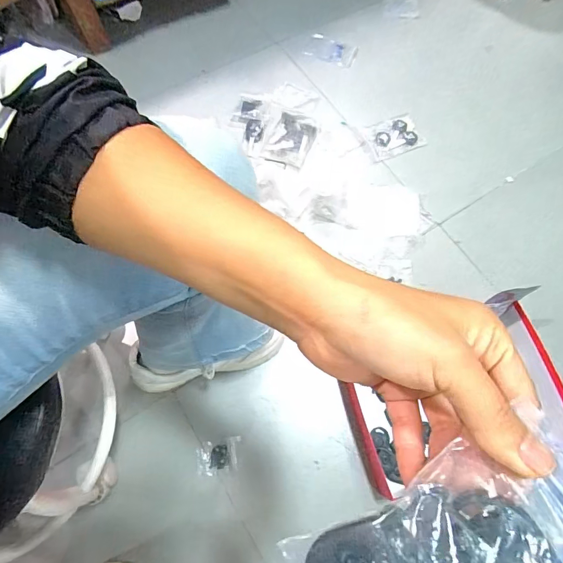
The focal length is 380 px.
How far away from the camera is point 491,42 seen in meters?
0.903

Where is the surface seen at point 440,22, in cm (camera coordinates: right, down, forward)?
(39.8, -64.6, 94.0)

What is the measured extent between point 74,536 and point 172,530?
0.455 ft

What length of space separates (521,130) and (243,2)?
0.712 meters

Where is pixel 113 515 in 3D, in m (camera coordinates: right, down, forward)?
(-0.250, 0.349, 0.561)

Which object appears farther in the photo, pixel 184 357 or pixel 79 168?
pixel 184 357

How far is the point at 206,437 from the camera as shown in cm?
60.3

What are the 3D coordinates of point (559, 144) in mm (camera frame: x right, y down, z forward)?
(610, -300, 829)

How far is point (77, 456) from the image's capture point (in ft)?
1.921

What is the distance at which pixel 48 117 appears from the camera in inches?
7.00

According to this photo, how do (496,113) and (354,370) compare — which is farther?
(496,113)

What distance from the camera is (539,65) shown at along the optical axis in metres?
0.897

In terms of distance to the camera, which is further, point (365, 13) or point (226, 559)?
point (365, 13)

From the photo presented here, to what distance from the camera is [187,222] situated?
6.96 inches

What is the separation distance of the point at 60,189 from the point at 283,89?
2.632ft

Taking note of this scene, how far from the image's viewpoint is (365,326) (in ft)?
0.490

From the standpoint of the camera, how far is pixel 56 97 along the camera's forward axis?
0.178 m

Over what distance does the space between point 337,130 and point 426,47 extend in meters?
0.336

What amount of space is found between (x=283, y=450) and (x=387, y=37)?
3.251ft

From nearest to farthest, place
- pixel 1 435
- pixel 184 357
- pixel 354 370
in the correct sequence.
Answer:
1. pixel 354 370
2. pixel 1 435
3. pixel 184 357

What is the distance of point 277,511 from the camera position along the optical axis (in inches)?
22.44

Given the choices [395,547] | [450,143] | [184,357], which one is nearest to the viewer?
[395,547]

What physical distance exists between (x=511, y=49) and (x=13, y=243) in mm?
1113
